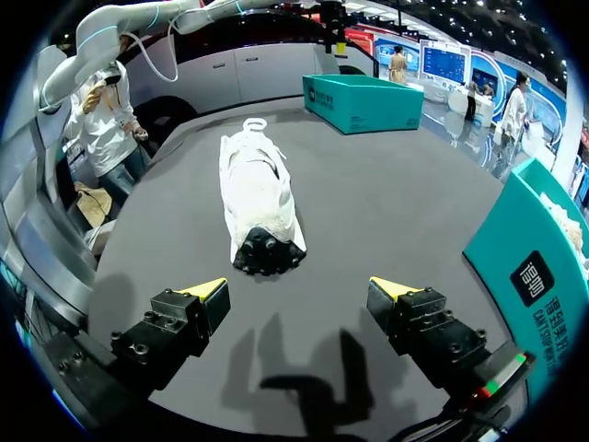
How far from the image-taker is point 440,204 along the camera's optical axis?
0.276m

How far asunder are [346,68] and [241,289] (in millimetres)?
2974

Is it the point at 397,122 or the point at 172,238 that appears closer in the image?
the point at 172,238

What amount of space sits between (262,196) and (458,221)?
0.309 m

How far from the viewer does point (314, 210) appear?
29.0cm

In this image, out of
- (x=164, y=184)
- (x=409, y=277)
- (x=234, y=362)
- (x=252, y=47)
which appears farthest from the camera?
(x=252, y=47)

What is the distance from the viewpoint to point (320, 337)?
16.0 centimetres

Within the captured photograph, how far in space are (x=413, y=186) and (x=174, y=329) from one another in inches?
15.05

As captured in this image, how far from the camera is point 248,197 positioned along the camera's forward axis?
0.162m

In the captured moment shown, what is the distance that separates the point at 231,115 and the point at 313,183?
0.669 m

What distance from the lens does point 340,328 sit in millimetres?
165

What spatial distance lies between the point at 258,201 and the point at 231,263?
0.112m

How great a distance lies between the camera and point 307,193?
0.319 m

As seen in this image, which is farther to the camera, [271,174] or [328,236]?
[328,236]

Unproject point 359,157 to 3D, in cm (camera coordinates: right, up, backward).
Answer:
(13.2, 11.7, -39.8)

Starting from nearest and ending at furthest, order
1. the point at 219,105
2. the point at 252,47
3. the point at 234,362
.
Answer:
1. the point at 234,362
2. the point at 252,47
3. the point at 219,105

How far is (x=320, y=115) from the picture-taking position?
2.000ft

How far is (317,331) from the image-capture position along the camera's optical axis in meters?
0.165

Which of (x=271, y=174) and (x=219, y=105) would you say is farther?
(x=219, y=105)

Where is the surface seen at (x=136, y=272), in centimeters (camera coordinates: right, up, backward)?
(-25.2, -9.4, -21.6)

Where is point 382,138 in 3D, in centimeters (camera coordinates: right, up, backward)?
(22.8, 20.0, -47.0)

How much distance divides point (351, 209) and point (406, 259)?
111 mm

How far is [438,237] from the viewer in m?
0.229
